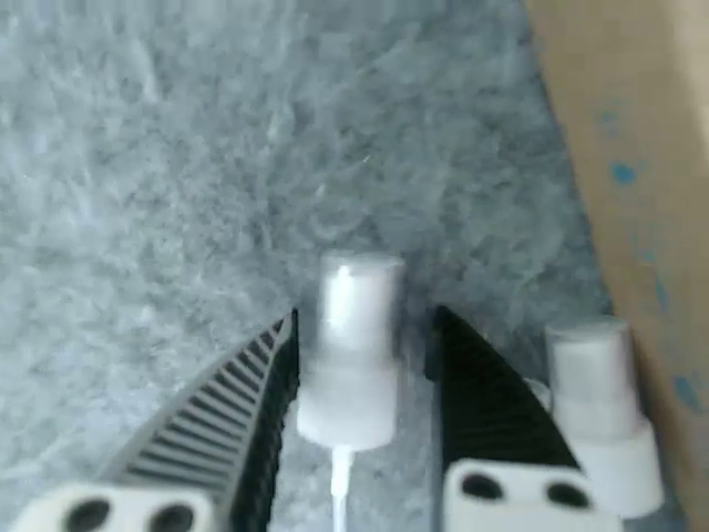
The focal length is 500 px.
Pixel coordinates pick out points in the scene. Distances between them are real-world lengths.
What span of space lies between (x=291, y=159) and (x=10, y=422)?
0.10 m

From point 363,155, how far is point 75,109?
0.213 feet

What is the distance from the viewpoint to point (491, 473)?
0.250ft

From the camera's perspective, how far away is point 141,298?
4.79 inches

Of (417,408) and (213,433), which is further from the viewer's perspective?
(417,408)

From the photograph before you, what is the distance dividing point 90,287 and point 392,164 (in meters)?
0.08

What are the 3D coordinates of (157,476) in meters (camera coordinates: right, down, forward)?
(-0.031, 0.033, 0.081)

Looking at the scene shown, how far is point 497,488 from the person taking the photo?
75 millimetres

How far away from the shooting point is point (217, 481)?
0.262ft

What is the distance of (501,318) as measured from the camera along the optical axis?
11.7cm

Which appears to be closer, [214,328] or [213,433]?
[213,433]

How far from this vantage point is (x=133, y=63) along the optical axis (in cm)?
10.8

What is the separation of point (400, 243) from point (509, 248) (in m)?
0.02

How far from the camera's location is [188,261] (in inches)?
4.66

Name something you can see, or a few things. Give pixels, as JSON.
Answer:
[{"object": "cardboard box", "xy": [632, 132]}]

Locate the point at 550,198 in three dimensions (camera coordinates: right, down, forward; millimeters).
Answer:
(43, -15, 109)

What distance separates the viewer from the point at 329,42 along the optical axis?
104 millimetres
